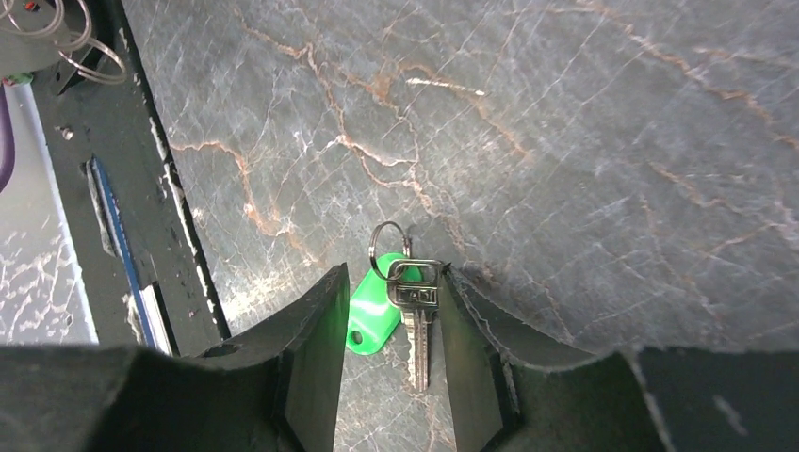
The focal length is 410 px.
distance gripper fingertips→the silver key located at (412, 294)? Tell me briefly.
Measured at the fingertips, my distance to the silver key located at (412, 294) is 1.4 centimetres.
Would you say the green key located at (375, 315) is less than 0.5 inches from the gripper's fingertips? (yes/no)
No.
